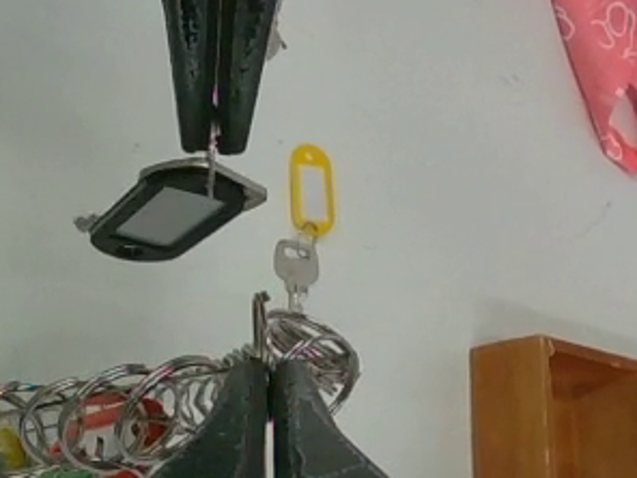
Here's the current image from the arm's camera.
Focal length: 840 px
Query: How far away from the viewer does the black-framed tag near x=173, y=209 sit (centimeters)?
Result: 17.1
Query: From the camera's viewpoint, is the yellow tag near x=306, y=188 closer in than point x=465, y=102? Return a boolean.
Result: true
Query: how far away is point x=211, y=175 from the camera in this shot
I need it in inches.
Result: 6.4
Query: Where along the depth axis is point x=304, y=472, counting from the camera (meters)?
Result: 0.092
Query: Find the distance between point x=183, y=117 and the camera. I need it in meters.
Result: 0.153
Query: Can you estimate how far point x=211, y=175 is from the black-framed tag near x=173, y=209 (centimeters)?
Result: 1.4
